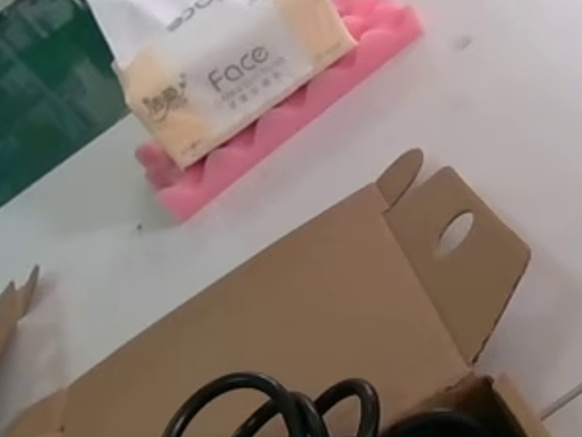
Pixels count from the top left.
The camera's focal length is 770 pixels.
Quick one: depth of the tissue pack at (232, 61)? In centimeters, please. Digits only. 54.3
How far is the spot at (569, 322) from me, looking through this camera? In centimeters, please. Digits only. 32.1
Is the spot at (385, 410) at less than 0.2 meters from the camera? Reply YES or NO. NO
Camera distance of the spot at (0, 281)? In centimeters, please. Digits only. 69.7
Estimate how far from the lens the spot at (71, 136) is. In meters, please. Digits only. 3.534
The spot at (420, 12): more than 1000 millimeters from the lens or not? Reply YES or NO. NO
